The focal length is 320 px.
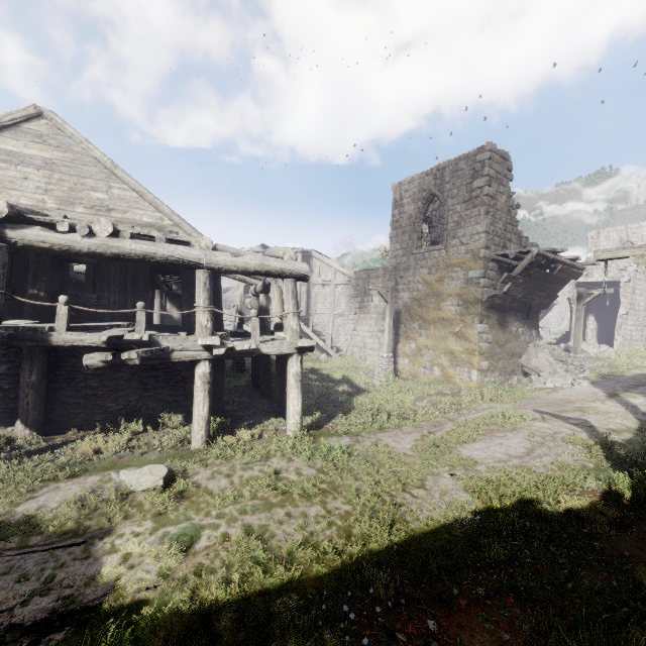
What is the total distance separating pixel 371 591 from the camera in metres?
3.81

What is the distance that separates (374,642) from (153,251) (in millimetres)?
8318

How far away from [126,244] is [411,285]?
14.1 metres

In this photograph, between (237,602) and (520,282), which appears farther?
(520,282)

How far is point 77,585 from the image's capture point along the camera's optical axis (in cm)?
367

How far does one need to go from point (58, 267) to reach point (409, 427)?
11080 millimetres

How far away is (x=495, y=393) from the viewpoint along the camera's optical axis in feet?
41.7

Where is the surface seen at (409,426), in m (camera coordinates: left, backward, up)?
(-2.54, -9.51, -3.05)

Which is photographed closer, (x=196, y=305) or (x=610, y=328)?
(x=196, y=305)

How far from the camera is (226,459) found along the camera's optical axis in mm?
7074

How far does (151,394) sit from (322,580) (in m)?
7.63

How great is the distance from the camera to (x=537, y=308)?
17.1m

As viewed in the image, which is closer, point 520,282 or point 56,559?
point 56,559

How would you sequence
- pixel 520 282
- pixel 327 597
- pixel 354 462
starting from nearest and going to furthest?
pixel 327 597
pixel 354 462
pixel 520 282

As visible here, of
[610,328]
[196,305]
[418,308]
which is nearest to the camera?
[196,305]

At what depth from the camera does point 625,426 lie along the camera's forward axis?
9.89 meters

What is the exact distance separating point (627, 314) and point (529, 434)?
24.5m

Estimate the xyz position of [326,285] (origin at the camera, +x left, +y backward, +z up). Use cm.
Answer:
(-34, -3103, 364)

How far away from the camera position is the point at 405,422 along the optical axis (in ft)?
32.2

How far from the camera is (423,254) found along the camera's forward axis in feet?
57.3

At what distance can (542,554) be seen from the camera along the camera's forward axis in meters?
4.67

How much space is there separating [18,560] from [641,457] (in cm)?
1237

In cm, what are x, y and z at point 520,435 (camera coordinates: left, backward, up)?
(-556, -909, -317)
